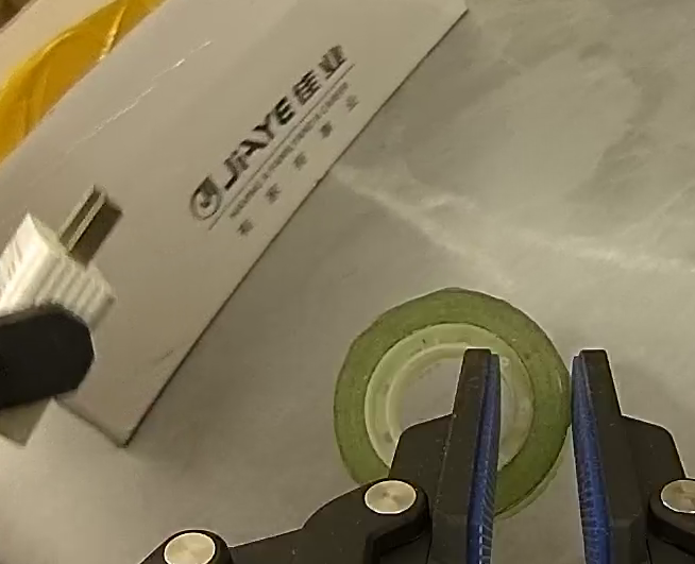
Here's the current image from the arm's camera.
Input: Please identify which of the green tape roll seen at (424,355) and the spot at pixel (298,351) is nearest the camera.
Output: Going with the green tape roll seen at (424,355).
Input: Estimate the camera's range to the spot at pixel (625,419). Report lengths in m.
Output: Maybe 0.097 meters.
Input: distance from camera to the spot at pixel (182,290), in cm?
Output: The camera is 28.3 centimeters from the spot at pixel (182,290).
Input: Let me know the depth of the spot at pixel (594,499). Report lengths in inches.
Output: Maybe 3.2 inches.
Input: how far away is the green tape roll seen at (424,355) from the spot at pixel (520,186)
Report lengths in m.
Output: 0.153 meters or so.
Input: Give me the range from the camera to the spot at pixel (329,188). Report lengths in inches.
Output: Depth: 12.6 inches.
